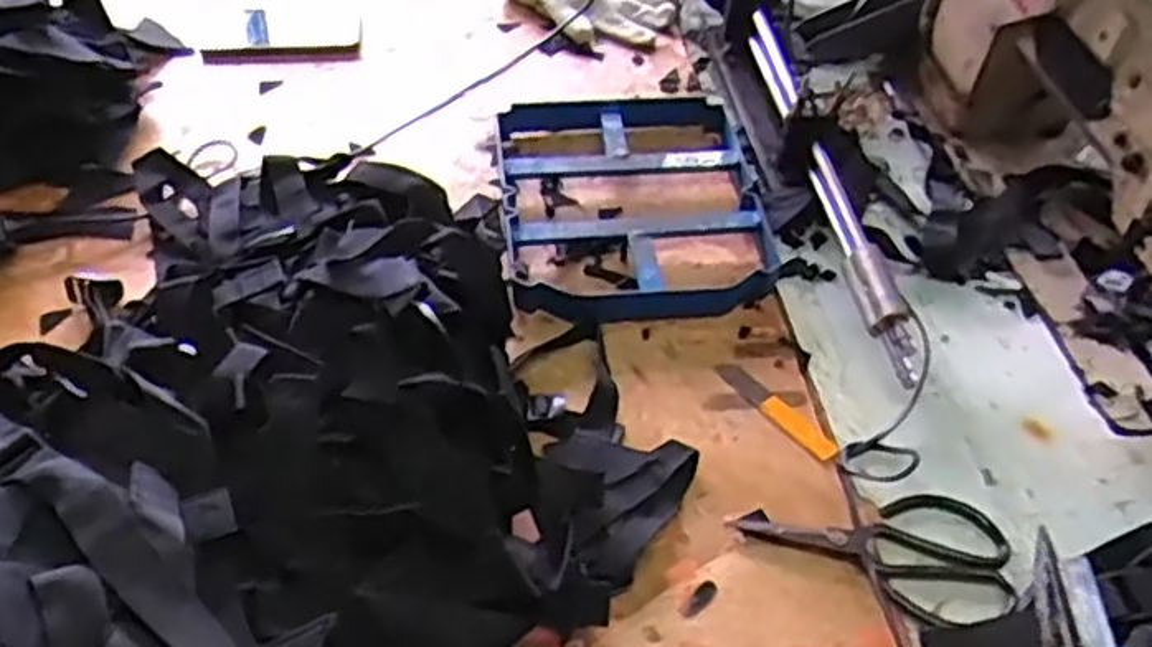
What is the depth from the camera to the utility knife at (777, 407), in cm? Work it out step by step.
Edge pixels: (720, 365), (836, 456)
Actual size across the view ≈ 11.0 cm
Size in the image = √((836 − 720)² + (456 − 365)²) = 147 px
Focal length ≈ 970 px
Depth = focal length × actual size / size in the image = 970 × 11.0 / 147 = 72.6 cm
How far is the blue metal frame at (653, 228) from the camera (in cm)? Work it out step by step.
Edge pixels: (503, 224), (767, 224)
Actual size across the view ≈ 22.8 cm
Size in the image = 767 − 503 = 264 px
Depth = focal length × actual size / size in the image = 970 × 22.8 / 264 = 83.8 cm
